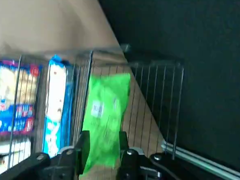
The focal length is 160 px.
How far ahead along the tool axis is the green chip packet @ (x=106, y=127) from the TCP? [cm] 2.3cm.
